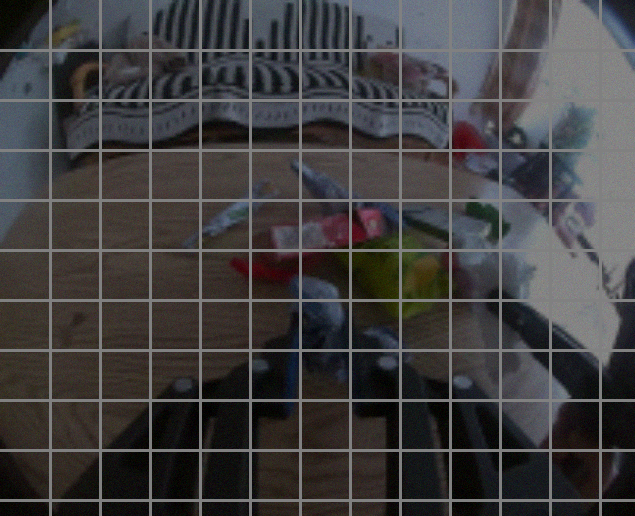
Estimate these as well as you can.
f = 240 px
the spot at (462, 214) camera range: 0.321 metres
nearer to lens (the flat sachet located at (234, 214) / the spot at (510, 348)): the spot at (510, 348)
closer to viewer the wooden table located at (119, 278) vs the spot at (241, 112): the wooden table located at (119, 278)
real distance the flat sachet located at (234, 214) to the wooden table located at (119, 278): 0.124 metres
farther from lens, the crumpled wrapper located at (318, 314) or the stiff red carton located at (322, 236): the stiff red carton
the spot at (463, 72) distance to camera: 1.386 metres
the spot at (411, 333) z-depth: 0.182 metres
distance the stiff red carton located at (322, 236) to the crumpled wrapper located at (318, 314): 0.068 metres
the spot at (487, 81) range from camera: 1.436 metres
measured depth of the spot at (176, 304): 0.160 metres
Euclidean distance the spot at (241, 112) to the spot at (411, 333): 0.796 metres
